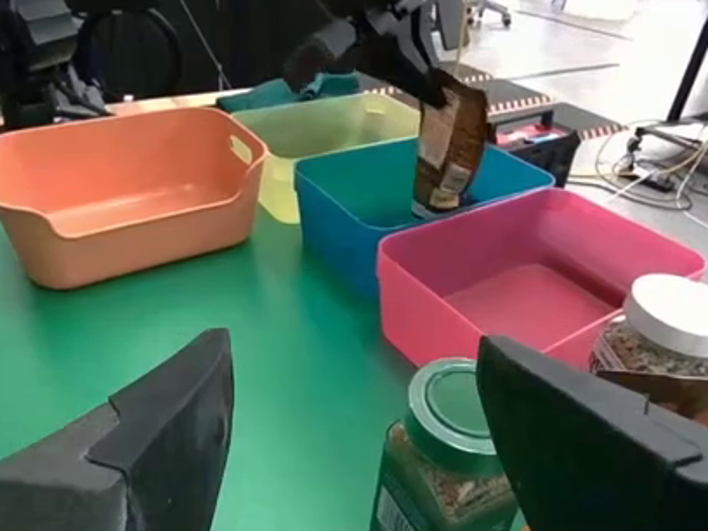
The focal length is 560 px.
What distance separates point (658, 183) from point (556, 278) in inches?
105.60

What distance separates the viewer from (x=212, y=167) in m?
0.527

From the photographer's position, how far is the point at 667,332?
25.3 cm

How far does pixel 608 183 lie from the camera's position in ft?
9.063

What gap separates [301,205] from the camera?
18.11 inches

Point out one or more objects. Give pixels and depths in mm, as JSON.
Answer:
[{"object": "dark green jar", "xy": [441, 479], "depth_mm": 198}, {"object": "white-lidded jar", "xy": [674, 334], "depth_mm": 251}, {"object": "crinkly brown packet", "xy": [448, 143], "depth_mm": 443}]

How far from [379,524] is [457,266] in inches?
8.24

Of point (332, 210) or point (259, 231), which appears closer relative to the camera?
point (332, 210)

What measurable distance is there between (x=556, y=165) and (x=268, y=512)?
2114 millimetres

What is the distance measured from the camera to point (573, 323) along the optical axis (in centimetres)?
41.8

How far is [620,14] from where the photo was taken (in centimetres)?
559.2

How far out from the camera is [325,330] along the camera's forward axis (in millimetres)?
391

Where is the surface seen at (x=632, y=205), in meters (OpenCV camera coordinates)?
(1.219, -0.265, 2.588)

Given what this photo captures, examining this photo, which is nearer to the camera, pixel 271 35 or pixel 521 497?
pixel 521 497

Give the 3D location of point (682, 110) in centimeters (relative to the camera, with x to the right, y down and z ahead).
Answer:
(181.3, -86.3, 326.0)

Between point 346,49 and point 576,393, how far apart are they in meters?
0.325

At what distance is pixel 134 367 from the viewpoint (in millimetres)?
346

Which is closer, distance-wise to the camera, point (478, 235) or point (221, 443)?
point (221, 443)
